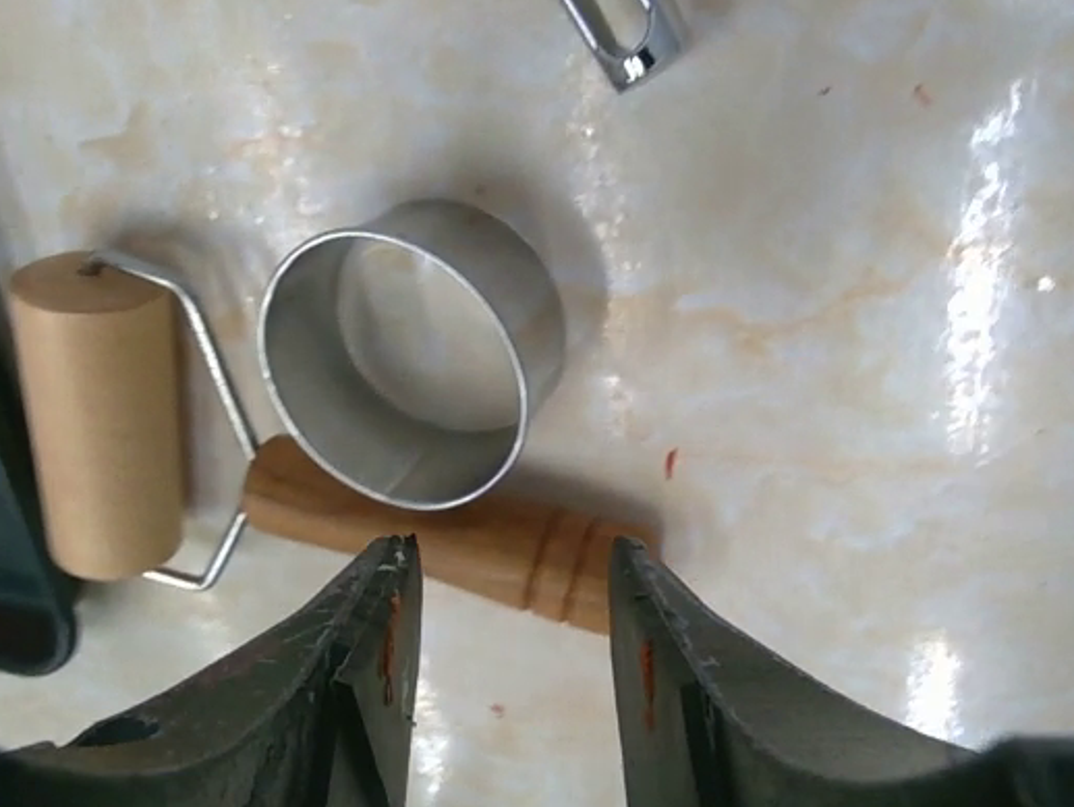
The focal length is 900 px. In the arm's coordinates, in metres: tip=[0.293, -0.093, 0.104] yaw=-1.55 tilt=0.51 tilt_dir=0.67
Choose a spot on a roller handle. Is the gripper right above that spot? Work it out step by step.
Roller handle: at (517, 550)
Where the gripper would land: (632, 358)
Offset right in the picture ≈ -0.024 m
Offset up in the picture ≈ -0.050 m
Picture right, in the arm's axes = (cos(yaw), sin(yaw)) = (cos(-1.55), sin(-1.55)) = (0.021, -1.000)
Picture up, in the arm's axes = (-sin(yaw), cos(yaw)) = (1.000, 0.021)
Move = offset right * picture right + offset up * picture up = -0.024 * (0.021, -1.000) + (-0.050) * (1.000, 0.021) = (-0.051, 0.023) m
New position = tip + move = (0.293, -0.093) + (-0.051, 0.023) = (0.242, -0.070) m
Distance to move = sqrt((-0.051)^2 + 0.023^2) = 0.056 m
Lined up (within 0.02 m)? 0.056 >= 0.02, so no
